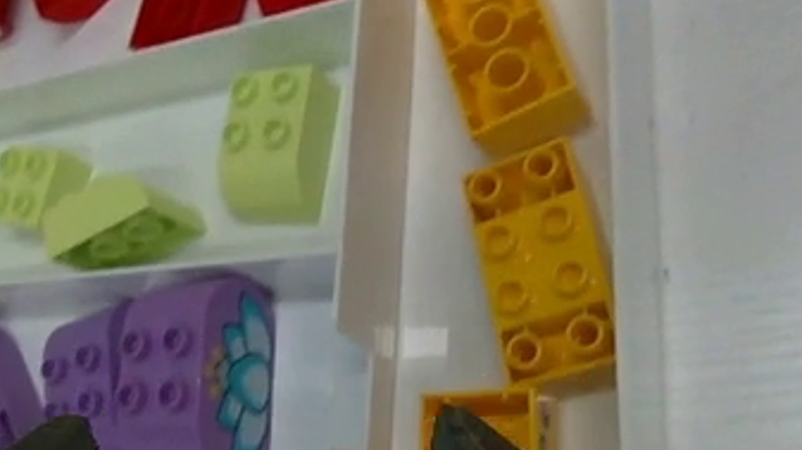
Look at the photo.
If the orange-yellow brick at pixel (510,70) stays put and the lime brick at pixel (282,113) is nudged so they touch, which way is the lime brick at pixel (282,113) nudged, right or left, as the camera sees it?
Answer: Right
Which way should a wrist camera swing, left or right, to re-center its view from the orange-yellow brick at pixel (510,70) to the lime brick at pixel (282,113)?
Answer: Left
